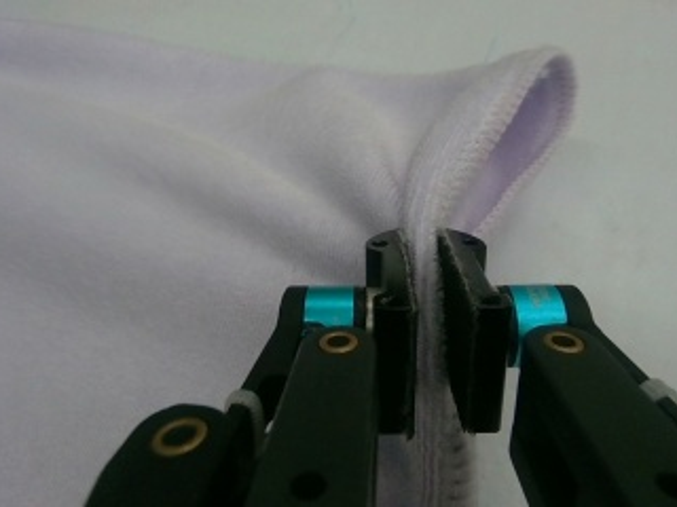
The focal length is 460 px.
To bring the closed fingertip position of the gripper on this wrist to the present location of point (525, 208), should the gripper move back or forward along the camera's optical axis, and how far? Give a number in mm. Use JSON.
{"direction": "forward", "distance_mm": 40}

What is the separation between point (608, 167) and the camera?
0.16 meters

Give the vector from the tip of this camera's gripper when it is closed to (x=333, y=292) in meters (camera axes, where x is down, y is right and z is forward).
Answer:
(0.001, -0.018, -0.027)

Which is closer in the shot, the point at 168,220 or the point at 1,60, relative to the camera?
the point at 168,220

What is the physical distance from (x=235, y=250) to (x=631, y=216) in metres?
0.13

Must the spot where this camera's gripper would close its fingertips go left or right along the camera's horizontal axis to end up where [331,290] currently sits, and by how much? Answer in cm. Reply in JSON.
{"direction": "left", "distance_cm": 1.9}

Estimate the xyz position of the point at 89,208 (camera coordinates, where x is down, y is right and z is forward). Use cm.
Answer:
(-1.7, -9.4, 18.1)

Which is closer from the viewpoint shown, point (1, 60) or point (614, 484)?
point (614, 484)

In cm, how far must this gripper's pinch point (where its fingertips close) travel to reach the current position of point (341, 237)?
3.5

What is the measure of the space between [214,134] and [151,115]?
33 mm

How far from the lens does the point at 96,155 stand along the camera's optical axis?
191 mm

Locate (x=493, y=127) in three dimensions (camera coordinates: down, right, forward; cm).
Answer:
(-3.3, 4.0, 11.6)

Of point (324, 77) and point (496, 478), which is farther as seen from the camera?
point (324, 77)

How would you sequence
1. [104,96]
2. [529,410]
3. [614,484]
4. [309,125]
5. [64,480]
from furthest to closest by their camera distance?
[104,96], [309,125], [64,480], [529,410], [614,484]

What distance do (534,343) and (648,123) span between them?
0.469 feet

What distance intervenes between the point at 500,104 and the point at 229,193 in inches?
3.71

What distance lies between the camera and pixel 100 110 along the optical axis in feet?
0.66

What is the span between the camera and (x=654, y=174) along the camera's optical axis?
0.15 metres

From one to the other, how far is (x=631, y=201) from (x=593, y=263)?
0.096 ft

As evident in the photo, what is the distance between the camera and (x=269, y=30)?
233 millimetres

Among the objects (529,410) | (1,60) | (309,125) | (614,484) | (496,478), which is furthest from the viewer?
(1,60)

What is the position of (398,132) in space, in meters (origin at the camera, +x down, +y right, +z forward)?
(-0.043, 0.021, 0.160)

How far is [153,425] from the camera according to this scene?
0.06m

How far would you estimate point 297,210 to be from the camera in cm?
15.0

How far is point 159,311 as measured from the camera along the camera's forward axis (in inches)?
6.09

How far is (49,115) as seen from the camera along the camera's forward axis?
207 millimetres
